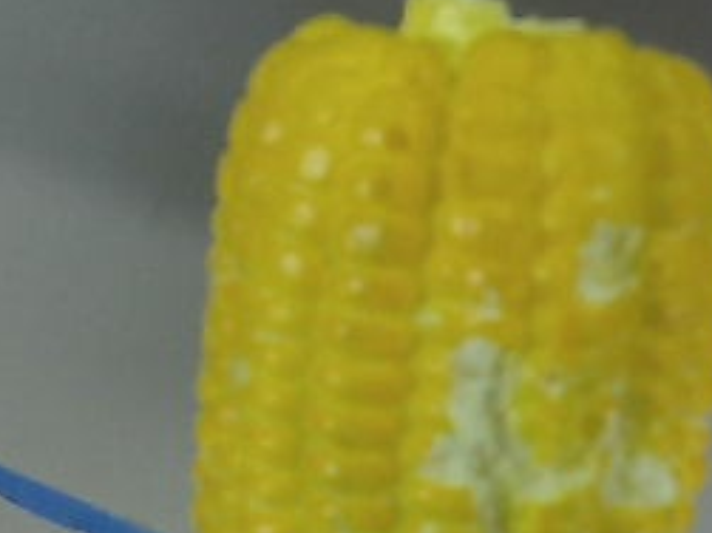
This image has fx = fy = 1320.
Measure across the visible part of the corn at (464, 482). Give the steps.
True size ≈ 4.7 cm
Endpoints: (199, 459), (693, 502)
Apparent size = sqrt((693 - 199)^2 + (502 - 459)^2) = 496 px
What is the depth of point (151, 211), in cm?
36.5
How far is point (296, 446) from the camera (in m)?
0.120
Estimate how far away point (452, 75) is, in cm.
11.9
